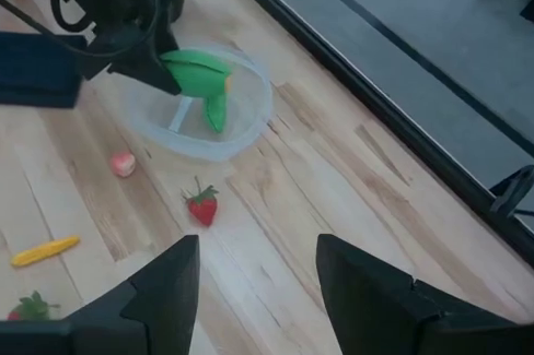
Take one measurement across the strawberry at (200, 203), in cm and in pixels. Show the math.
Real span ≈ 4.0 cm
Opposite edges: (194, 217), (210, 186)
Apparent span = √((210 - 194)² + (217 - 186)²) = 35 px
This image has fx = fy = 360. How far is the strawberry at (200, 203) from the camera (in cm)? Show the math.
Depth = focal length · real span / apparent span = 360 · 4.0 / 35 = 41.1 cm
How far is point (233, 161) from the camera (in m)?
0.453
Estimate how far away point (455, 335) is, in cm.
5.1
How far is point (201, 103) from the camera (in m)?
0.485
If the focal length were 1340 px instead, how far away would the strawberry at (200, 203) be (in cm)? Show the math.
Depth = focal length · real span / apparent span = 1340 · 4.0 / 35 = 153.1 cm
